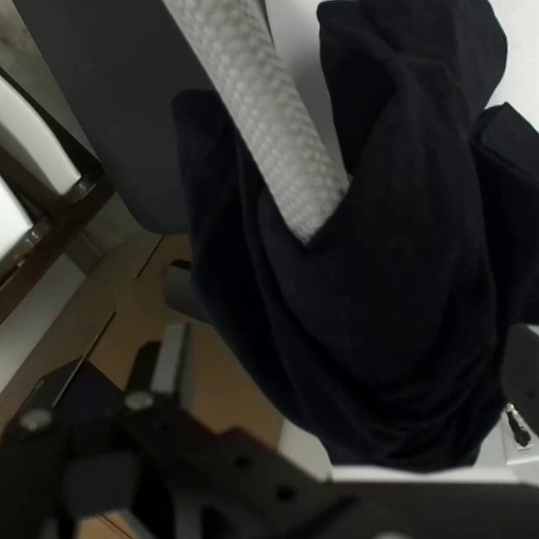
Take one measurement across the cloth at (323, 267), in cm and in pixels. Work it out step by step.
True size ≈ 13.4 cm
Edges: (211, 320), (507, 181)
Apparent size = √((507 - 211)² + (320 - 181)²) = 327 px
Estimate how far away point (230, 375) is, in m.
1.337
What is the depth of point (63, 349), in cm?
123.2
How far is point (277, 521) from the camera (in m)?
0.079
